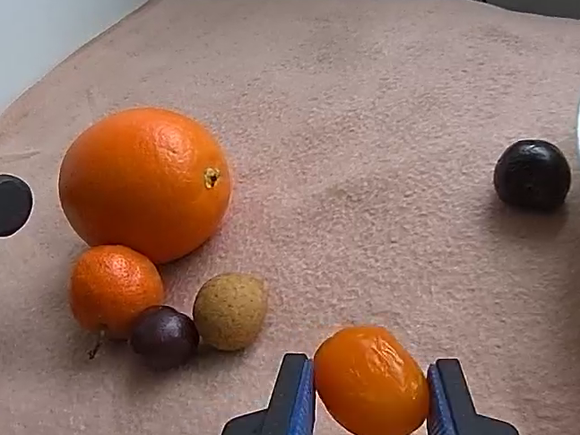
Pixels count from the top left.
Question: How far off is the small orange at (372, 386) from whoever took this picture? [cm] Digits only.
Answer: 11.2

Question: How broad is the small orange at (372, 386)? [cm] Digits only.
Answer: 2.8

